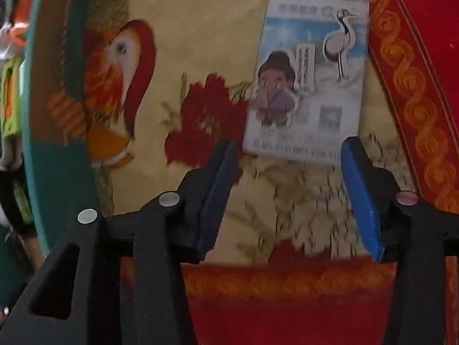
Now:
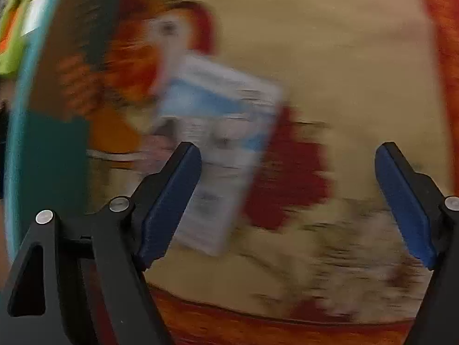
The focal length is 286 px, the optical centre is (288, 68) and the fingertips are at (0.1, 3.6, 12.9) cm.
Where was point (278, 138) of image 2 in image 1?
[217, 104]
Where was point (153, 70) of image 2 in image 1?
[120, 84]
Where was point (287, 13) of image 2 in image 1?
[204, 1]
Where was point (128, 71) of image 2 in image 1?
[102, 92]
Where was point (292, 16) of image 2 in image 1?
[208, 3]
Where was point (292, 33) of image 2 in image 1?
[211, 16]
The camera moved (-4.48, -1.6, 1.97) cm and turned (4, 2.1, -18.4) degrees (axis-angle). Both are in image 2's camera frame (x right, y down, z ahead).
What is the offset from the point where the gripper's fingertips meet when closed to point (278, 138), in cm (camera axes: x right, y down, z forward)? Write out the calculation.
Same point in image 1: (217, 104)
Lens distortion: small
Without the rotation = (217, 104) rotated by (-4, -2.1, 18.4) degrees = (194, 98)
Disparity in x = 194 - 278 = -84 px
Pixels from centre = 194 - 288 = -94 px
Depth = (focal length * move right - pixels from centre * move ahead) / disparity = (286 * (-4.48) - (-94) * 1.97) / (-84) = (-1281.28 - (-185.18)) / (-84) = -1096.1 / (-84) = 13.0 cm
Right of the camera = (x - centre x) * depth / focal length = (278 - 288) * 13.0 / 286 = -0.5 cm
Down from the camera = (y - centre y) * depth / focal length = (138 - 68) * 13.0 / 286 = 3.2 cm
From the fingertips = (right, down, depth) - fingertips = (-0.5, 3.2, 13.0) - (0.1, 3.6, 12.9) = (-0.6, -0.4, 0.1) cm
Between the fingers? yes
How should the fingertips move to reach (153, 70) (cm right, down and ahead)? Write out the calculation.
Same point in image 1: (120, 84)
Lens distortion: too large to triangulate
Depth by eye: about 14.1 cm
Right of the camera: about -7.2 cm
Down from the camera: about 0.1 cm
From the fingertips = (right, down, depth) - fingertips = (-7.2, 0.1, 14.1) - (0.1, 3.6, 12.9) = (-7.3, -3.5, 1.2) cm
Between the fingers? no
